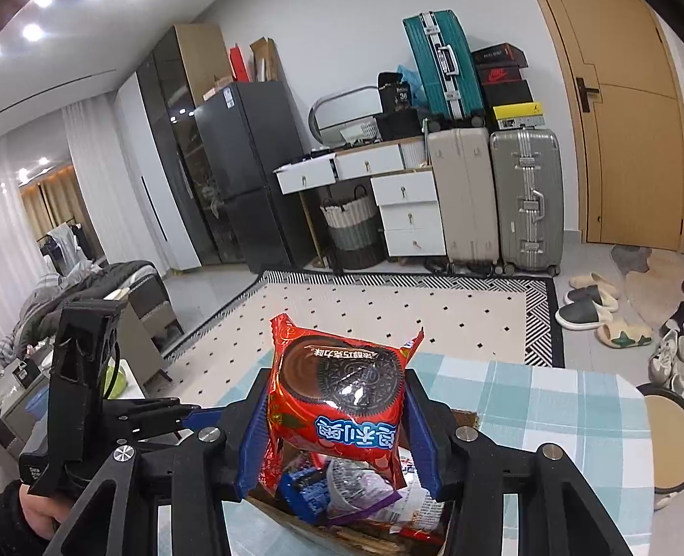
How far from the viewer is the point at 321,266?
257.8 centimetres

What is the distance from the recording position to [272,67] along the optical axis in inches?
83.57

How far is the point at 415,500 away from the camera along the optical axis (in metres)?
0.224

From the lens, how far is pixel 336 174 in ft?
6.599

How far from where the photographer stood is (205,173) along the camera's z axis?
2555 millimetres

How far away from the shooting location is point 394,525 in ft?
0.705

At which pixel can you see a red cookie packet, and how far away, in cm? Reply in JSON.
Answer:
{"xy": [337, 400], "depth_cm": 9.8}

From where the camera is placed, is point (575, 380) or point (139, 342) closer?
point (575, 380)

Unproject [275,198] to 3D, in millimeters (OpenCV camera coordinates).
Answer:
(-530, -640, 2313)

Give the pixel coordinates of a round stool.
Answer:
(673, 439)

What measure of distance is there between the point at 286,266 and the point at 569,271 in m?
2.224

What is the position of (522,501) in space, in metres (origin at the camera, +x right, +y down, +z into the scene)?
(0.051, 0.060, 0.054)

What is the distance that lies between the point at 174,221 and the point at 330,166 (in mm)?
2180

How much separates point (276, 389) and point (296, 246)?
2503 mm

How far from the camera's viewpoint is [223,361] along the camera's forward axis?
1681 mm

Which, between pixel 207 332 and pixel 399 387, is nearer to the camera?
pixel 399 387

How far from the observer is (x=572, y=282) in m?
1.395

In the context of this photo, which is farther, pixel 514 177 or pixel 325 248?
pixel 325 248

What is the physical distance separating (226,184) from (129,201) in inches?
76.47
